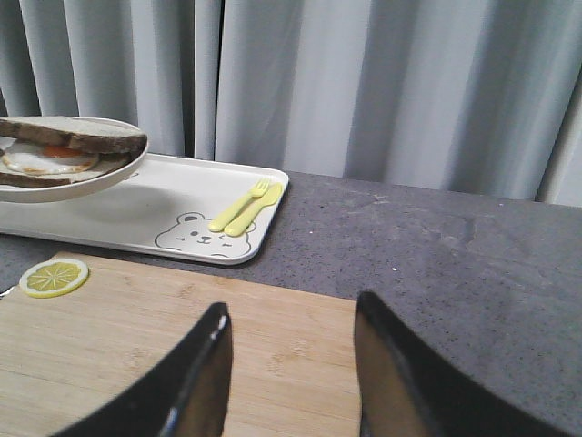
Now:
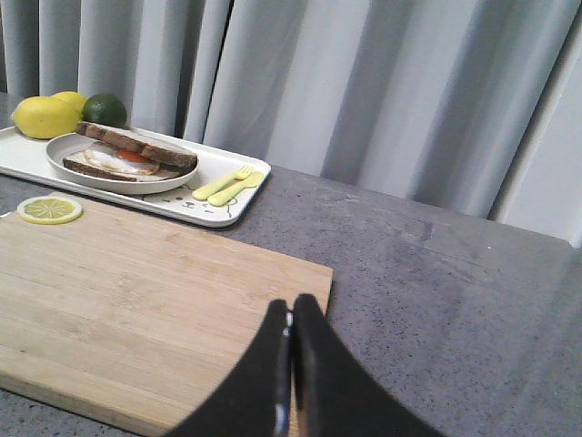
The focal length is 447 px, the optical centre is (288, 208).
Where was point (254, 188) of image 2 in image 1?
[273, 205]
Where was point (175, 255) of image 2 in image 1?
[191, 314]
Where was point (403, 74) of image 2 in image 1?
[421, 53]
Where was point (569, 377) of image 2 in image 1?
out of view
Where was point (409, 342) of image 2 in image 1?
hidden
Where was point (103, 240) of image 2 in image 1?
[111, 308]
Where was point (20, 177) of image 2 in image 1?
[25, 236]
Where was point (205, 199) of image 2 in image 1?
[222, 230]
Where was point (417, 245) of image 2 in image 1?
[460, 249]
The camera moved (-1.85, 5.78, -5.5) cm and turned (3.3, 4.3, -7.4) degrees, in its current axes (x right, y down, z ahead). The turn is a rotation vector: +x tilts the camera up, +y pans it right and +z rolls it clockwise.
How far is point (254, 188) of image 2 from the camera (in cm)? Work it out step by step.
In image 1: (273, 205)
Lens distortion: small
With the camera's turn undone = (273, 205) rotated by (-3.3, -4.3, 7.4) degrees = (238, 227)
Parallax in y = 227 - 188 = 39 px
Pixels from centre = 227 - 208 = 19 px
Depth = (focal length * move down - pixels from centre * move ahead) / parallax = (447 * 5.78 - 19 * (-5.5)) / 39 = (2583.66 - (-104.5)) / 39 = 2688.16 / 39 = 68.9 cm
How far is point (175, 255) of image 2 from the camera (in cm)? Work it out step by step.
In image 1: (191, 314)
Lens distortion: small
With the camera's turn undone = (191, 314) rotated by (-3.3, -4.3, 7.4) degrees = (138, 328)
Parallax in y = 328 - 255 = 73 px
Pixels from centre = 328 - 208 = 120 px
Depth = (focal length * move down - pixels from centre * move ahead) / parallax = (447 * 5.78 - 120 * (-5.5)) / 73 = (2583.66 - (-660)) / 73 = 3243.66 / 73 = 44.4 cm
